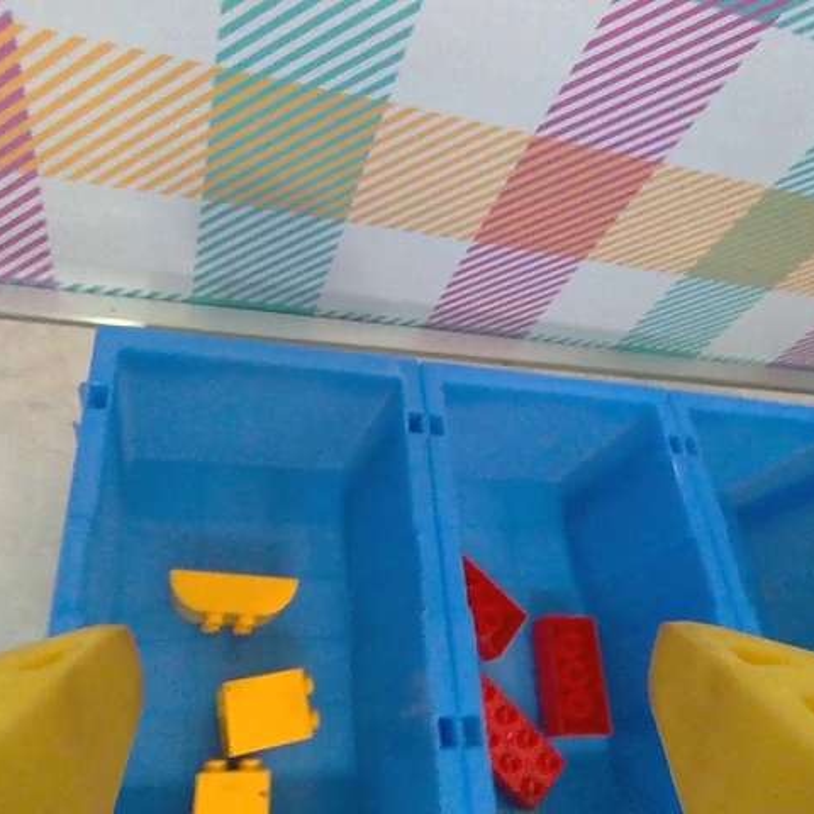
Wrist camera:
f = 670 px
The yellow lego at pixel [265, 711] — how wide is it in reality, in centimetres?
I'd put it at 4.0 centimetres.

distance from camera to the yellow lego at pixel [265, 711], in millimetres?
Its depth is about 309 millimetres.

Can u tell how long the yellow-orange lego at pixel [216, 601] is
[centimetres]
close to 5.4 centimetres

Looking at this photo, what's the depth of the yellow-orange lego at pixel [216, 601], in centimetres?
The depth is 32.9 centimetres.

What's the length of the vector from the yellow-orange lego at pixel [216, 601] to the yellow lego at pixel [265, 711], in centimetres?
The distance is about 5.7 centimetres.

